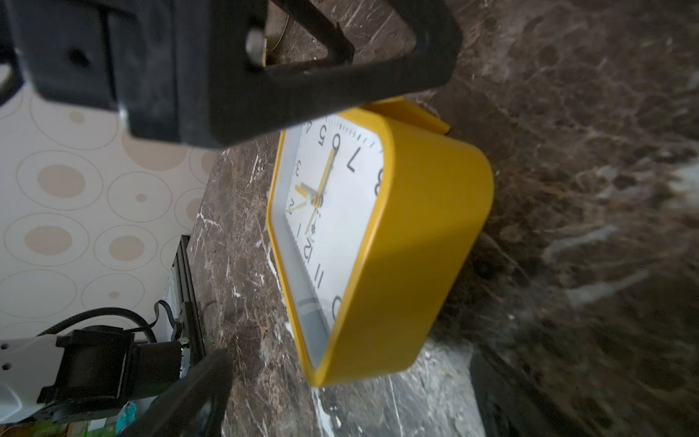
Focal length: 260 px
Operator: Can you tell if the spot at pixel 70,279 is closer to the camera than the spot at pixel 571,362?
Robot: No
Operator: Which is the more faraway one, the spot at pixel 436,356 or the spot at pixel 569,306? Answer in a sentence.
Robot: Comparing the spot at pixel 569,306 and the spot at pixel 436,356, the more distant object is the spot at pixel 436,356.
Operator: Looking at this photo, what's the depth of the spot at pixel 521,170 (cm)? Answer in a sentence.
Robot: The spot at pixel 521,170 lies at roughly 11.5 centimeters from the camera.
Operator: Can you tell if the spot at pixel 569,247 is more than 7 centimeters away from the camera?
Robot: Yes
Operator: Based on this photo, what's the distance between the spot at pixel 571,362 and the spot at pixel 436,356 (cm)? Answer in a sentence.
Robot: The distance of the spot at pixel 571,362 from the spot at pixel 436,356 is about 5.3 centimeters.
